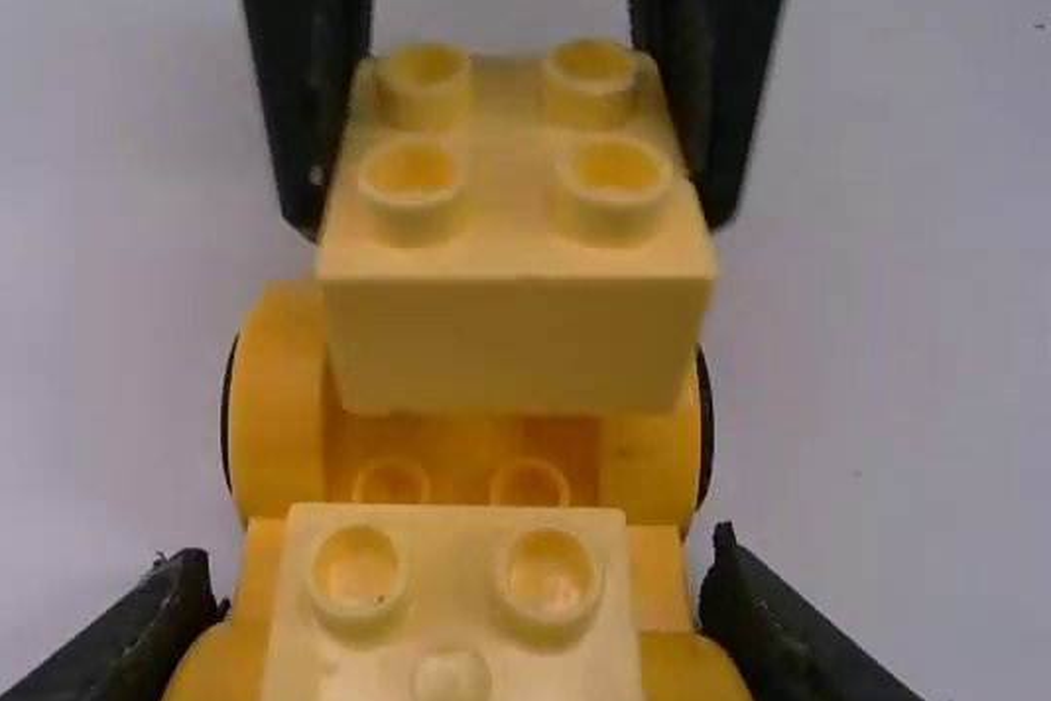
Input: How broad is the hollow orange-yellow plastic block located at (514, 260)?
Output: 3.3 cm
